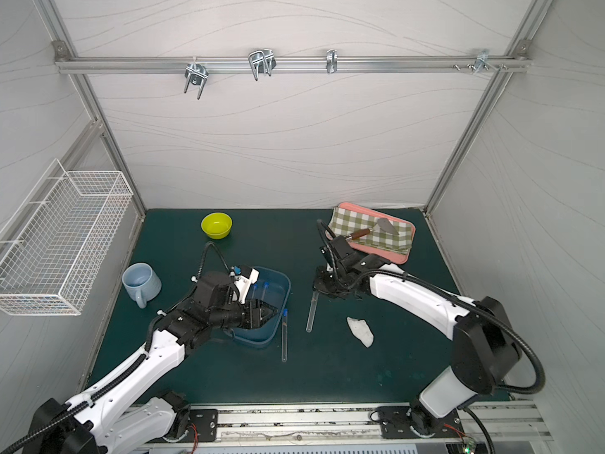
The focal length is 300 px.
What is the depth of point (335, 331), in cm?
90.5
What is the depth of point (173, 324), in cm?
57.1
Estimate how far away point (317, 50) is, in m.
0.816
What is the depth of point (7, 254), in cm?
60.0
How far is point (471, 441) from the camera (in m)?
0.724
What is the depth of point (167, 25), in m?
0.771
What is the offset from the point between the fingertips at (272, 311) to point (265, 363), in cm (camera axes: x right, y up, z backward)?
-2.2, -17.1, -9.4
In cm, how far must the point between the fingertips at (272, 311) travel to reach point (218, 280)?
20.6
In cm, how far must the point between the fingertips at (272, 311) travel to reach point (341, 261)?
22.1
